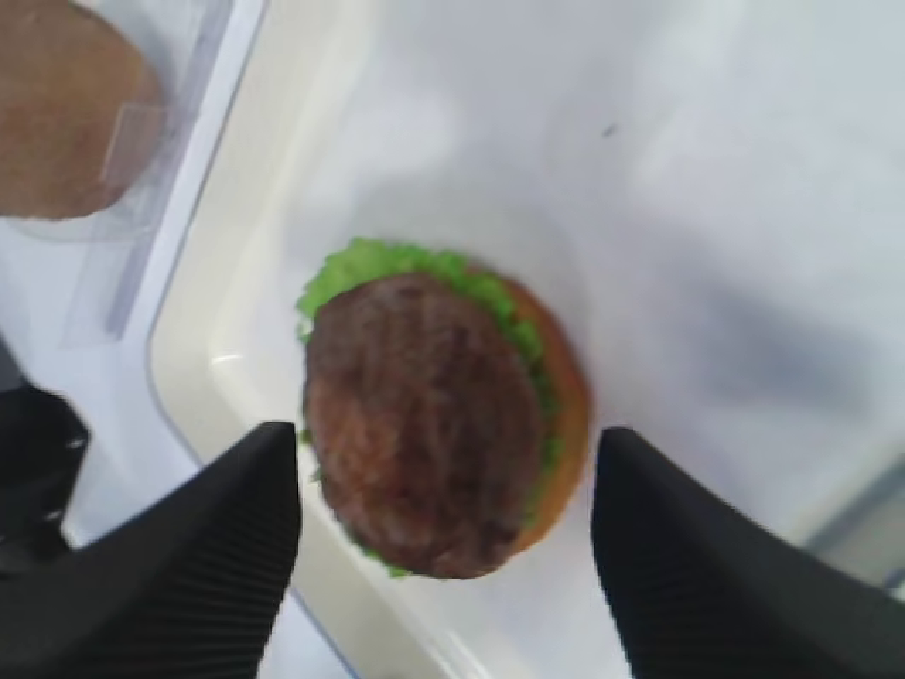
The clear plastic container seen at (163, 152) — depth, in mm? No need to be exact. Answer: About 319mm.
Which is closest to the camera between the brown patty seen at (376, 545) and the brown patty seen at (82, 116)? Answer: The brown patty seen at (376, 545).
